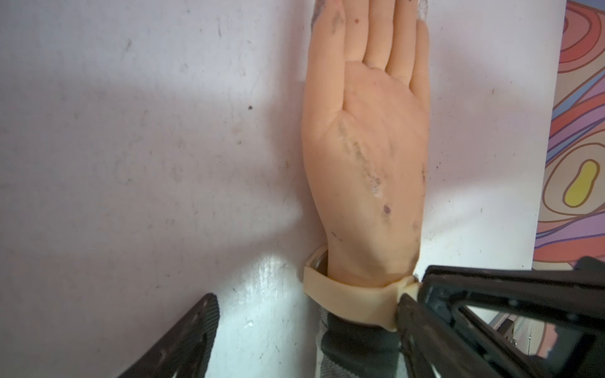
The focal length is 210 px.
**Question:** Would you say the spot at pixel <87, 92> sits under 0.03 m away from the camera? (Y/N)
**Answer:** N

**Question:** From where the camera sits, does the spot at pixel <534, 20> lie nearer than the spot at pixel <270, 234>? (Y/N)
**Answer:** N

**Question:** What is the distance between the camera and the spot at pixel <279, 122>? In m, please.
**Answer:** 0.103

**Question:** Please tell me the depth of the spot at pixel <383, 225> as seen from the camera. In m, please.
**Answer:** 0.099

**Question:** Not the pixel distance, the real one: how far is the spot at pixel <87, 92> from the spot at pixel <534, 20>? In m, please.
**Answer:** 0.497

